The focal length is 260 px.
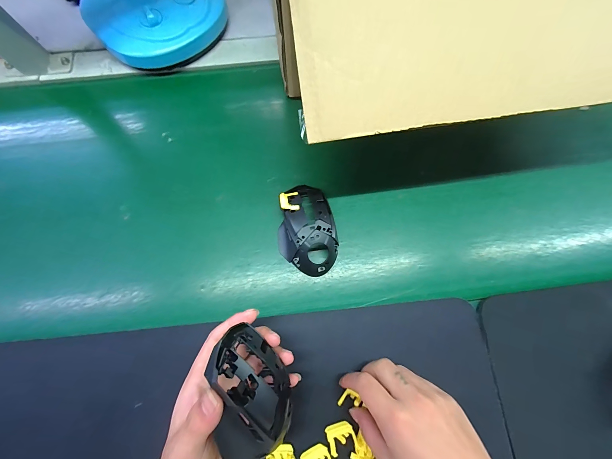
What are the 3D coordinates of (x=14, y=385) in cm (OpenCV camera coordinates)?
(-32.2, 17.3, 28.8)

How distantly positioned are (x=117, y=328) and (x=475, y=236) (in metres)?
0.458

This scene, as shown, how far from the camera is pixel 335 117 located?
228 millimetres

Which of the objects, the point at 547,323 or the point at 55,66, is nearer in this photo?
the point at 547,323

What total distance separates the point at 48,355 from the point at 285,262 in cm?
28.8

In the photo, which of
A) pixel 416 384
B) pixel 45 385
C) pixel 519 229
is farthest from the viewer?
pixel 519 229

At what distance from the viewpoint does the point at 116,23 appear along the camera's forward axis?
37.5 cm

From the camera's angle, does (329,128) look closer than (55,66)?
Yes

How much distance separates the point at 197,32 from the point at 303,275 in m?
0.402

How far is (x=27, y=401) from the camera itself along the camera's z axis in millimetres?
290

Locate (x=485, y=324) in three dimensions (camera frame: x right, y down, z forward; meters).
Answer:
(0.209, 0.111, 0.304)

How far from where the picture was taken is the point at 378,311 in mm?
316

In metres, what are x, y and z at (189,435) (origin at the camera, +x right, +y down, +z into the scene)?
(-0.080, 0.141, 0.178)

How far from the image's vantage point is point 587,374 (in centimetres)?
29.8

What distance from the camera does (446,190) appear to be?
1.199 ft

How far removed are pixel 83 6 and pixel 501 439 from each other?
81.0 centimetres

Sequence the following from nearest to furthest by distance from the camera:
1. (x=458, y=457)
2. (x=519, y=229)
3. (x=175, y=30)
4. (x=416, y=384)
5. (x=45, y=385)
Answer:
(x=458, y=457)
(x=416, y=384)
(x=45, y=385)
(x=519, y=229)
(x=175, y=30)

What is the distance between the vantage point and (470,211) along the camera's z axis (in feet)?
1.169

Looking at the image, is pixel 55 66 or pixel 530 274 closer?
pixel 530 274

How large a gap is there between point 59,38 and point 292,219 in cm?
55.2

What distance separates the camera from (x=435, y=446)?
19.4cm

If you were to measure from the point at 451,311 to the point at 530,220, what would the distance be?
180 millimetres

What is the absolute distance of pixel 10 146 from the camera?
381 millimetres
